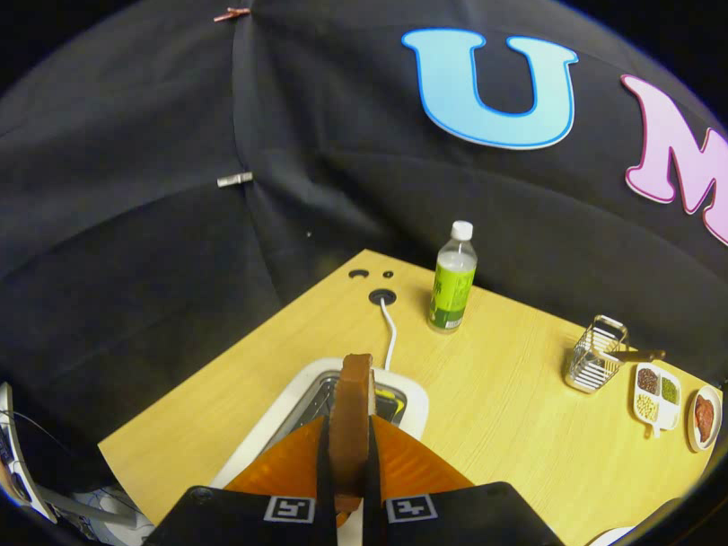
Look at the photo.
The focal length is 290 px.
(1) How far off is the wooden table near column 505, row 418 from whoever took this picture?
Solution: 336 mm.
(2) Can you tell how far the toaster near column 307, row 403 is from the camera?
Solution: 217 mm.
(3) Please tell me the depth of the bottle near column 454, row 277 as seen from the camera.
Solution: 449 mm.
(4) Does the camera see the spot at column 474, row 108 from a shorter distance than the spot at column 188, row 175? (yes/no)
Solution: Yes.
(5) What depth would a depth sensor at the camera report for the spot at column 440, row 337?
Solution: 494 mm.
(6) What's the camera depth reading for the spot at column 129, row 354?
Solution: 573 mm.
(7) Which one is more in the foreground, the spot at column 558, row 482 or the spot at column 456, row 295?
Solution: The spot at column 558, row 482.
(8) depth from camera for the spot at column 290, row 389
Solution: 227 mm.
